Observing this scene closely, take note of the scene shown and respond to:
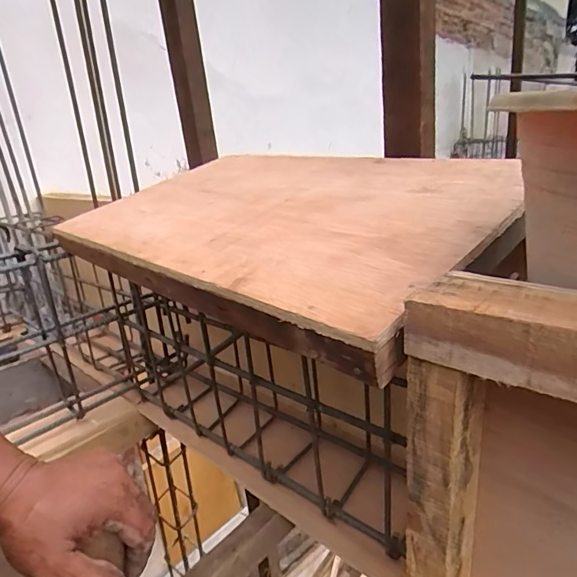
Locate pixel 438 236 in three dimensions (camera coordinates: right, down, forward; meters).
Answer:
(0.144, -0.050, 0.409)

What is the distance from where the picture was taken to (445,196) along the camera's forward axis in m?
0.489

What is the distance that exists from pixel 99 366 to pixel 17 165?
67.3cm

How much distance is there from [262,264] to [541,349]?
0.266 metres

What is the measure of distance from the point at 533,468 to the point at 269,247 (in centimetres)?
31.1

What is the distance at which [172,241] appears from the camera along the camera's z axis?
54.7 cm

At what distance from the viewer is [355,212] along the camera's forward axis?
50.7 centimetres

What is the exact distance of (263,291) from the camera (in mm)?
385

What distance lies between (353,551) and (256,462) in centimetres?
20.6

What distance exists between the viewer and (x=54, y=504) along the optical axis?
0.318 meters

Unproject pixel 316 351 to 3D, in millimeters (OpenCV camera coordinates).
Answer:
(23, 51, 347)

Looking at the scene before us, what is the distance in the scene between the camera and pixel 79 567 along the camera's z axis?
0.300 meters

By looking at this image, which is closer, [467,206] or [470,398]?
[470,398]

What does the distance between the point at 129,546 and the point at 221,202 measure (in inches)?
17.89

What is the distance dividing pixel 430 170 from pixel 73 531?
1.823ft

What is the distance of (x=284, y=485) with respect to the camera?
2.153 ft

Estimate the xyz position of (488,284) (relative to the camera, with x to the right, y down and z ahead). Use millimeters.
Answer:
(140, -3, 299)

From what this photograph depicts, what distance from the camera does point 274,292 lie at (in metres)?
0.379

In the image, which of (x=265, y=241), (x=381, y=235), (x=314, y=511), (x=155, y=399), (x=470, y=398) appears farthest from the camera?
(x=155, y=399)

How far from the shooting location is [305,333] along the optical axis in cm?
34.4

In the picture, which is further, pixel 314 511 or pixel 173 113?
pixel 173 113

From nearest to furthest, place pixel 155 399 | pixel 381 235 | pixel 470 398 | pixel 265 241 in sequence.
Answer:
pixel 470 398, pixel 381 235, pixel 265 241, pixel 155 399

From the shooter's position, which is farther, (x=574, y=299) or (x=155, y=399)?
(x=155, y=399)
